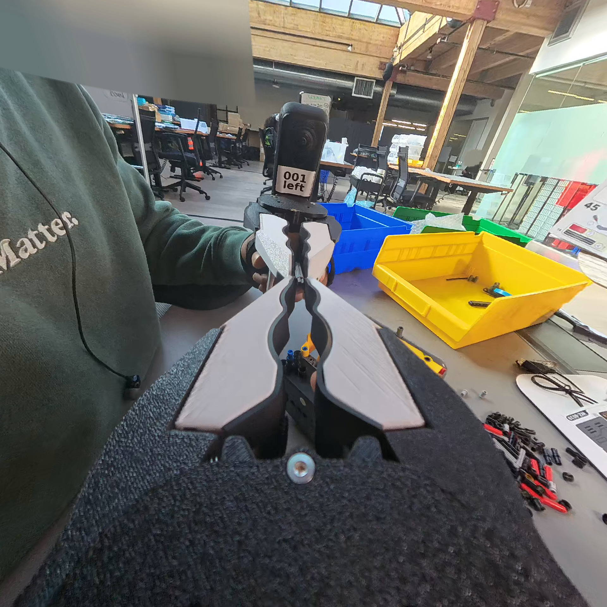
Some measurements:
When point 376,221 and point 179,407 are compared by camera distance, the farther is point 376,221.
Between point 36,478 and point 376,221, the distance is 71.6 cm.
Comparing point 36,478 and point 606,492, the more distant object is point 606,492.
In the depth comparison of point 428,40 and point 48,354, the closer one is point 48,354.
